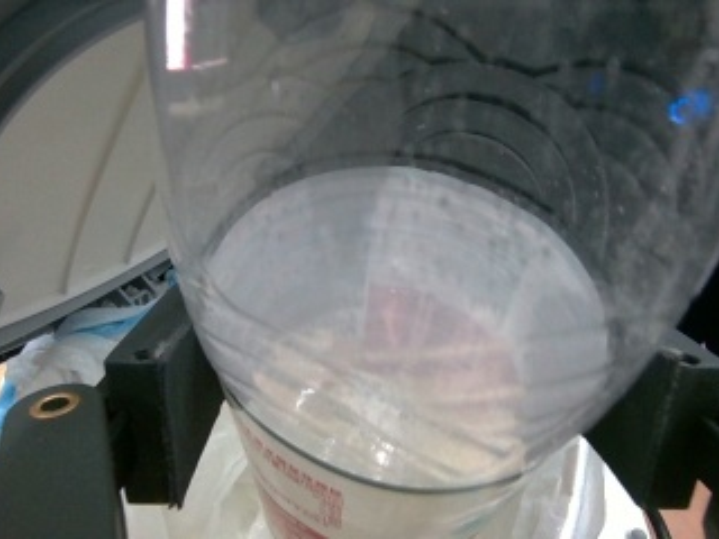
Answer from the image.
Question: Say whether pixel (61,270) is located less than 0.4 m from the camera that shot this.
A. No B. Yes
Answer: B.

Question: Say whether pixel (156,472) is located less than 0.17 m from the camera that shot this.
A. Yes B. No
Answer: A.

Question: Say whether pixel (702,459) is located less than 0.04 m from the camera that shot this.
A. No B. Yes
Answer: A.

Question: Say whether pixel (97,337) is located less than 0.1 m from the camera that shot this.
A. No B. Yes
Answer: A.

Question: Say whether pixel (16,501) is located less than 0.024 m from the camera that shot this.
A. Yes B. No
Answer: B.

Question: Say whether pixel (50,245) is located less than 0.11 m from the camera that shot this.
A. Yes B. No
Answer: B.

